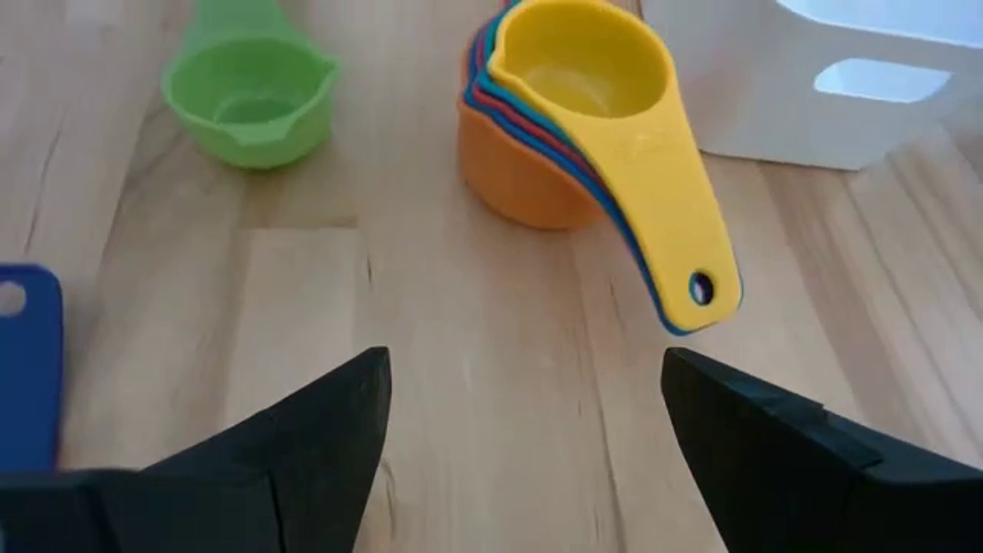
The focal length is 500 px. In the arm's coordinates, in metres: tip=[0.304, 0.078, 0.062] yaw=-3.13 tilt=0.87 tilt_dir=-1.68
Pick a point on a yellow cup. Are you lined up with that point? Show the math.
Yellow cup: pixel (581, 60)
Spot straight below the gripper: (484, 439)
Error right in the image ≈ 0.031 m
Error up in the image ≈ 0.137 m
Image right, in the arm's axes = (cos(yaw), sin(yaw)) = (cos(-3.13), sin(-3.13)) = (-1.000, -0.012)
Image up, in the arm's axes = (-sin(yaw), cos(yaw)) = (0.012, -1.000)
Move = error right · image right + error up · image up = 0.031 · (-1.000, -0.012) + 0.137 · (0.012, -1.000) = (-0.029, -0.137) m
Target = tip + move = (0.304, 0.078) + (-0.029, -0.137) = (0.275, -0.059) m
Length of the move = √((-0.029)² + (-0.137)²) = 0.140 m
Lined up (within 0.02 m)? 0.140 ≥ 0.02, so no
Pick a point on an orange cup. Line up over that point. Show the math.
Orange cup: pixel (524, 186)
Spot straight below the gripper: (484, 439)
Error right in the image ≈ 0.010 m
Error up in the image ≈ 0.089 m
Image right, in the arm's axes = (cos(yaw), sin(yaw)) = (cos(-3.13), sin(-3.13)) = (-1.000, -0.012)
Image up, in the arm's axes = (-sin(yaw), cos(yaw)) = (0.012, -1.000)
Move = error right · image right + error up · image up = 0.010 · (-1.000, -0.012) + 0.089 · (0.012, -1.000) = (-0.009, -0.089) m
Target = tip + move = (0.304, 0.078) + (-0.009, -0.089) = (0.295, -0.011) m
Length of the move = √((-0.009)² + (-0.089)²) = 0.089 m
Already lined up (within 0.02 m)? 0.089 ≥ 0.02, so no
